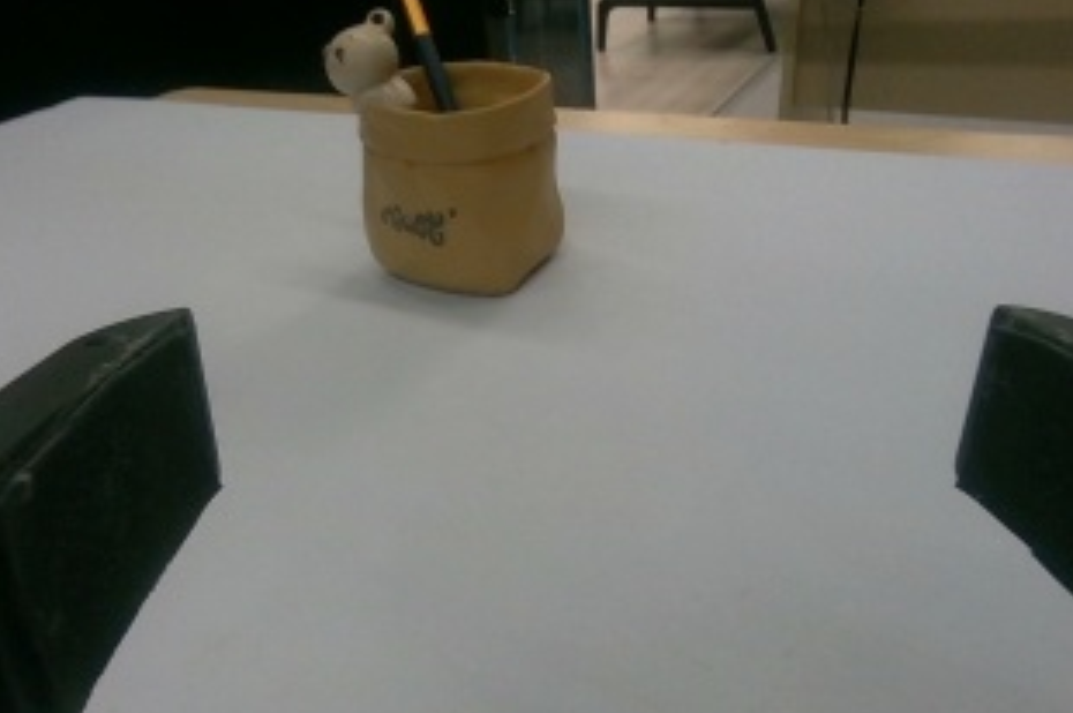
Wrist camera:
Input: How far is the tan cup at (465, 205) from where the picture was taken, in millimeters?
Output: 287 millimeters
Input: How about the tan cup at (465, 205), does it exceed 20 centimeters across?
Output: Nope
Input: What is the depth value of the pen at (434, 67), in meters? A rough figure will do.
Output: 0.31 meters
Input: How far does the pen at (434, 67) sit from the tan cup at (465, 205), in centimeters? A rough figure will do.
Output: 7 centimeters
